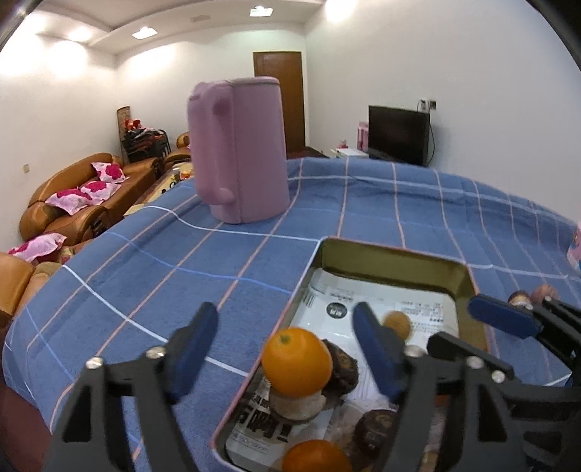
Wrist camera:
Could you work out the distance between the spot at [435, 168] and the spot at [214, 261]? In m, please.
1.75 m
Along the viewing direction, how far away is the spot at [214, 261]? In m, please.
0.26 m
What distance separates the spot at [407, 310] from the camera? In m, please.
0.19 m
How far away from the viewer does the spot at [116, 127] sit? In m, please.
2.92 m
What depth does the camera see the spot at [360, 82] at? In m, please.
2.11 m
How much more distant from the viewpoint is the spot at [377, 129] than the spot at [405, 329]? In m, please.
1.66 m
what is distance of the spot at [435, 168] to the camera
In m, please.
1.43 m
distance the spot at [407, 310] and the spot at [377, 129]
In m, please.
2.04 m
